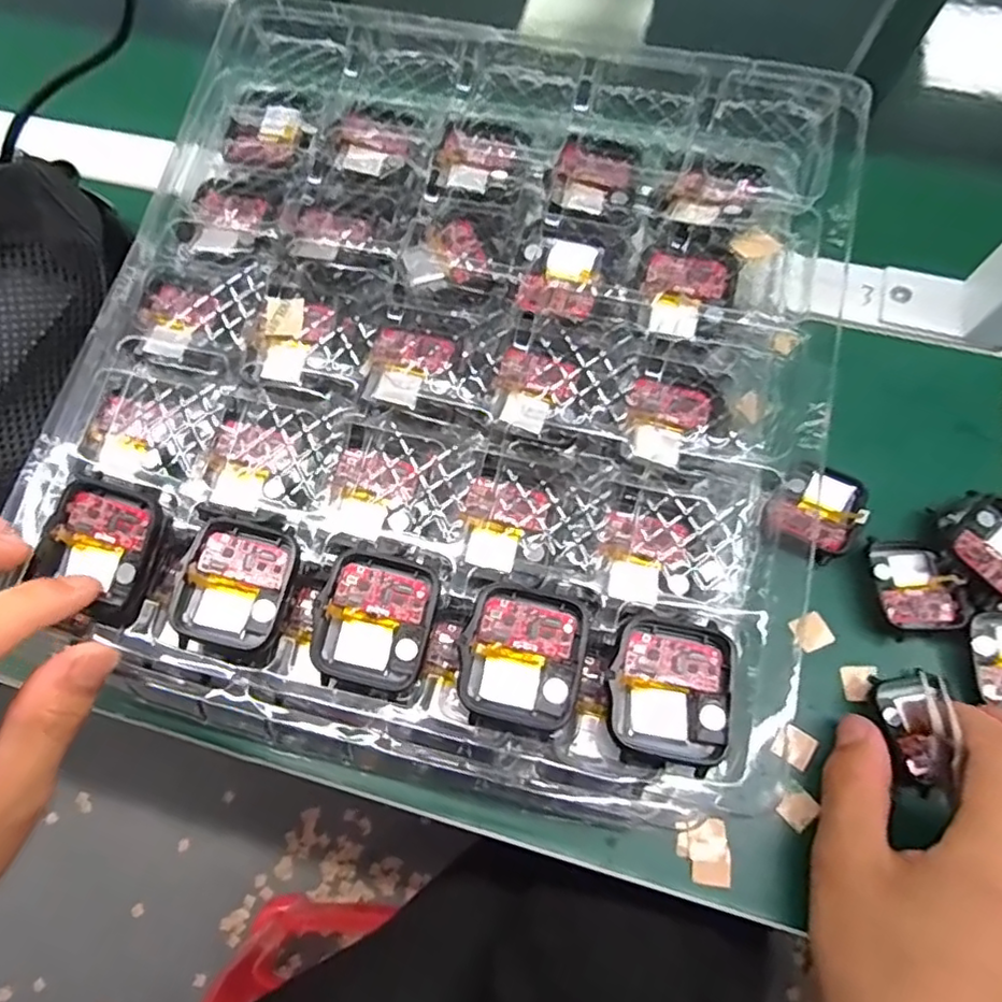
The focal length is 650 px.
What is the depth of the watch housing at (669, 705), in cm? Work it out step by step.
Edges: (668, 623), (668, 764)
True size ≈ 4.4 cm
Apparent size = 764 − 623 = 141 px
Depth = focal length × true size ÷ apparent size = 650 × 4.4 ÷ 141 = 20.3 cm
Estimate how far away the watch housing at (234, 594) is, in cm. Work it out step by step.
Edges: (249, 527), (216, 650)
True size ≈ 4.4 cm
Apparent size = √((249 − 216)² + (650 − 527)²) = 127 px
Depth = focal length × true size ÷ apparent size = 650 × 4.4 ÷ 127 = 22.5 cm
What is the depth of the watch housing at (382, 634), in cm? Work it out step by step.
Edges: (388, 559), (355, 690)
True size ≈ 4.6 cm
Apparent size = √((388 − 355)² + (690 − 559)²) = 135 px
Depth = focal length × true size ÷ apparent size = 650 × 4.6 ÷ 135 = 22.1 cm
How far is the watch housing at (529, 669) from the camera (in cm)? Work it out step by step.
Edges: (527, 591), (502, 728)
True size ≈ 4.6 cm
Apparent size = √((527 − 502)² + (728 − 591)²) = 139 px
Depth = focal length × true size ÷ apparent size = 650 × 4.6 ÷ 139 = 21.5 cm
